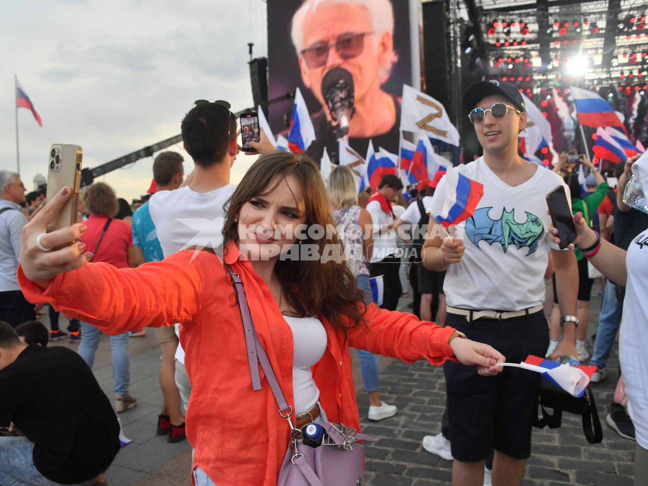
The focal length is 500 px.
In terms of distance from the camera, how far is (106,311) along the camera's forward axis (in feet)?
4.17

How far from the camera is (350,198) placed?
464cm

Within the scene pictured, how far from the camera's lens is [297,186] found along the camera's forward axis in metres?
1.85

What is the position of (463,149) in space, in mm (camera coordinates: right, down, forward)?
(3835, -2561, 13769)

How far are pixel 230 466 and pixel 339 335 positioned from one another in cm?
64

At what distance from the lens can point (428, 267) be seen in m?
2.90

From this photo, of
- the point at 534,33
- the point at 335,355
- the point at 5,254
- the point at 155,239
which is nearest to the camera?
the point at 335,355

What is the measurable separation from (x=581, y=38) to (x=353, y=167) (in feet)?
52.7

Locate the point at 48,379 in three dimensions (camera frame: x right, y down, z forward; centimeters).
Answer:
(-166, 83, 299)

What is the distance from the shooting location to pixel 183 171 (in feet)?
13.6

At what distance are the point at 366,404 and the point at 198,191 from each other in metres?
2.86

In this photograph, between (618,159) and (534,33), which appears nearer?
(618,159)

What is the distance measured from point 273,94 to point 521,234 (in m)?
27.2

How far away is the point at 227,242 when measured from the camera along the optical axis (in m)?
1.78

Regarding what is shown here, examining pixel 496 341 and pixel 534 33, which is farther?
pixel 534 33

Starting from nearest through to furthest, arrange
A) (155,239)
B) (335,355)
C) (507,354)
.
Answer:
1. (335,355)
2. (507,354)
3. (155,239)

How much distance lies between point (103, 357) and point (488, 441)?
213 inches

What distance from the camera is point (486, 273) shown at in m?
2.65

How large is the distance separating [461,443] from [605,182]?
18.1 feet

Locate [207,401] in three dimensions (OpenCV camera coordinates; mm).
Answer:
(-378, 513, 1615)

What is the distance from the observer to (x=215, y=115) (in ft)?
9.27

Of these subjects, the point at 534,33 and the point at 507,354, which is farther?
the point at 534,33

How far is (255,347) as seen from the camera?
1.63m
